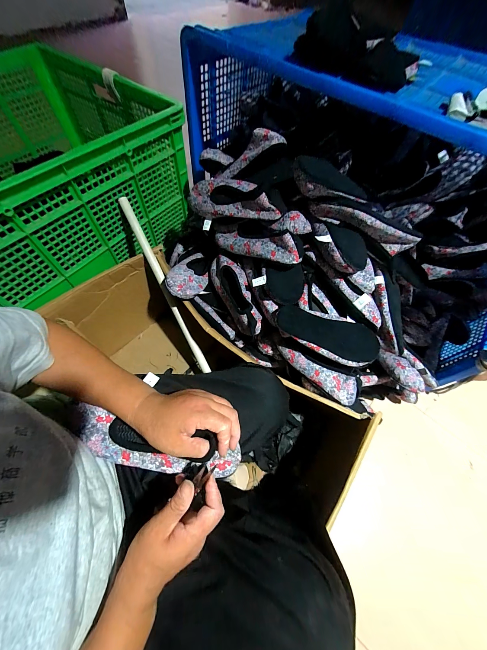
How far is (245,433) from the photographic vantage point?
385mm

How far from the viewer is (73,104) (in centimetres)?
85.3

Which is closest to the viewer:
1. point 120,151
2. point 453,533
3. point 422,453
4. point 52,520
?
point 52,520

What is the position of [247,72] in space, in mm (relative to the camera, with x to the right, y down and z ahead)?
(10, -716, 690)

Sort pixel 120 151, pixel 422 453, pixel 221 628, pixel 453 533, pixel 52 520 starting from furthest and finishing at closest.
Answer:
pixel 422 453, pixel 453 533, pixel 120 151, pixel 221 628, pixel 52 520

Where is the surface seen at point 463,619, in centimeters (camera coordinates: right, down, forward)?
(52.1, 69.6, 57.6)

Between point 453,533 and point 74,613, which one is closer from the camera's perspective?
point 74,613

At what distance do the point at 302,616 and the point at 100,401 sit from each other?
33.5 centimetres

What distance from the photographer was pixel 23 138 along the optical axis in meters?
0.883

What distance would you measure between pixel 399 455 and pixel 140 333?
3.109ft

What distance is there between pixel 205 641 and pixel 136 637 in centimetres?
8.2

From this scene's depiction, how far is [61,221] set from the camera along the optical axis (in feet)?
1.861

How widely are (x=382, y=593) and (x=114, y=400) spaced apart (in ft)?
2.735

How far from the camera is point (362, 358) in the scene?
0.549 metres

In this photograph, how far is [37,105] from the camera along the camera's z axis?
0.859m

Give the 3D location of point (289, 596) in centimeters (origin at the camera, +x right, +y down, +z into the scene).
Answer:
(5.3, 31.2, 27.9)

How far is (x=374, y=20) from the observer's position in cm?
63.3

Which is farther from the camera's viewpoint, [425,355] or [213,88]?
[425,355]

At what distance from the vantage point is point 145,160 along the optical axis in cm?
65.0

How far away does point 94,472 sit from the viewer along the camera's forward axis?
1.019ft

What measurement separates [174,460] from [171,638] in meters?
0.177

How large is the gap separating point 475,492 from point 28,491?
1066 mm

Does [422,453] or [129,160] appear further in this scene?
[422,453]
